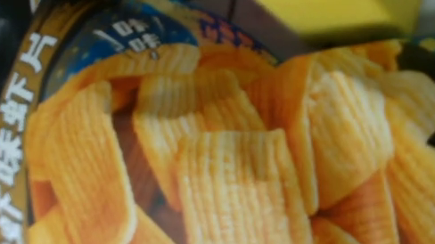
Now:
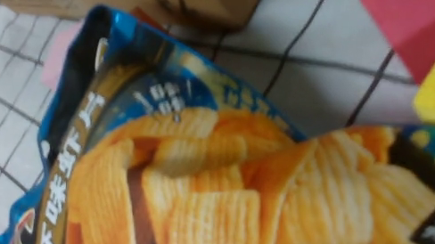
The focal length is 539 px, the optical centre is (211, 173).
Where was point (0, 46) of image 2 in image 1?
out of view
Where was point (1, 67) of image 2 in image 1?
out of view
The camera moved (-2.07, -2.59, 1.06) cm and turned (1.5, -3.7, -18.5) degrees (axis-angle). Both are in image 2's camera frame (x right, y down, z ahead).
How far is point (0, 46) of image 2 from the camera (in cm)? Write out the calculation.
In image 1: out of view, so can't triangulate
Estimated depth: about 44.9 cm
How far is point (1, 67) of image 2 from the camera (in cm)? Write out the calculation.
In image 1: out of view, so can't triangulate
Estimated depth: about 43.0 cm
